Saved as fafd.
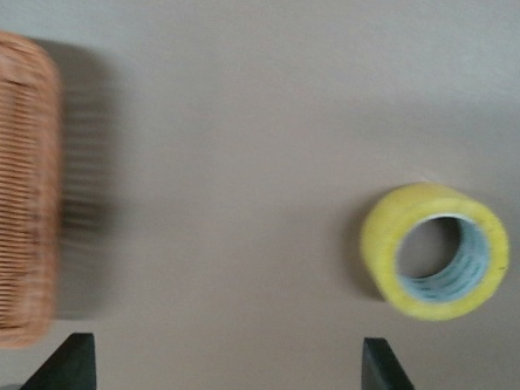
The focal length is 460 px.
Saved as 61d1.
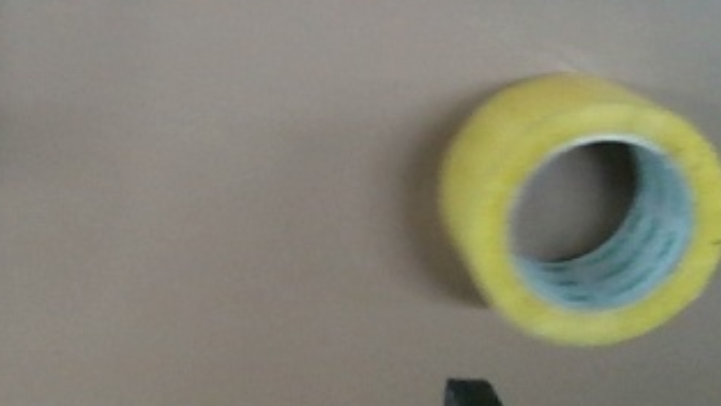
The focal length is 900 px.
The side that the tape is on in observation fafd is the right.
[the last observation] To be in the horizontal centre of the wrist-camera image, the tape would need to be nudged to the left.
